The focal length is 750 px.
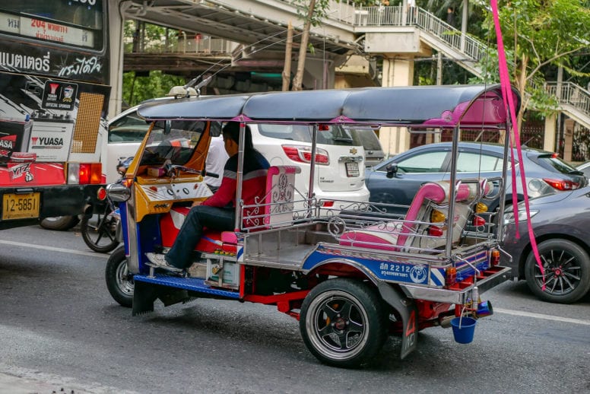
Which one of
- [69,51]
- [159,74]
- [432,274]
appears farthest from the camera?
[159,74]

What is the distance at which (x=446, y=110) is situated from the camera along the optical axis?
4.82 m

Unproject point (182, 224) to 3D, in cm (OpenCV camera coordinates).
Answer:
(-96, 24, 643)

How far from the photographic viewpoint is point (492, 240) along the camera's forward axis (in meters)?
6.18

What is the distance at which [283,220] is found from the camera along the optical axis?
6.57 meters

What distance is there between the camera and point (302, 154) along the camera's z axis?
1024 centimetres

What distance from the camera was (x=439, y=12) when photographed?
34.3 m

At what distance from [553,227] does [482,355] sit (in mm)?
2554

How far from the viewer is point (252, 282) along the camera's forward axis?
19.8ft

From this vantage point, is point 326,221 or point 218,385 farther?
point 326,221

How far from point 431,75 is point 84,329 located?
1004 inches

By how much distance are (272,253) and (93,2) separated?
4518 mm

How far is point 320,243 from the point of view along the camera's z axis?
5.54 meters

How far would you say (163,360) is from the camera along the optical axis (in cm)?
561

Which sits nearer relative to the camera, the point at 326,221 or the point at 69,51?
the point at 326,221

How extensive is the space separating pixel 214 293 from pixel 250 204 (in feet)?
2.72

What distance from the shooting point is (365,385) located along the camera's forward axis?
17.0 ft

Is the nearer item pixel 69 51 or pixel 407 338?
pixel 407 338

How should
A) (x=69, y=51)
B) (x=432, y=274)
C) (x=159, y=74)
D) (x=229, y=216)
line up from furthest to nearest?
(x=159, y=74)
(x=69, y=51)
(x=229, y=216)
(x=432, y=274)

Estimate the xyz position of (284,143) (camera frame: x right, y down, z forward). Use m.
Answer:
(-0.14, -0.73, 10.15)

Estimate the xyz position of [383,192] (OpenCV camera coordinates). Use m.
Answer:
(1.41, -0.07, 11.97)

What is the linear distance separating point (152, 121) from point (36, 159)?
2588 millimetres

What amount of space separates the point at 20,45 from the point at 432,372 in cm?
551
